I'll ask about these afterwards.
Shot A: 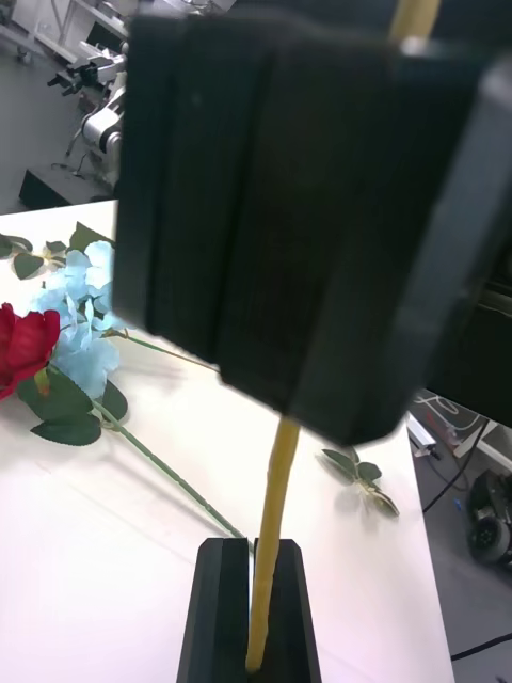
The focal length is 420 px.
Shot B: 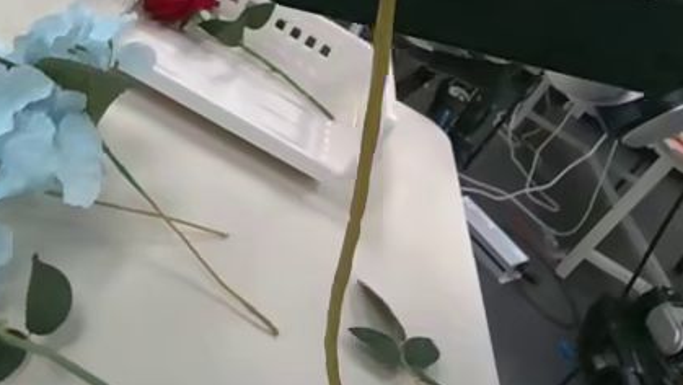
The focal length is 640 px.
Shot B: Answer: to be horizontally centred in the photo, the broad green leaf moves right.
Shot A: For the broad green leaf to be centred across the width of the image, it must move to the right.
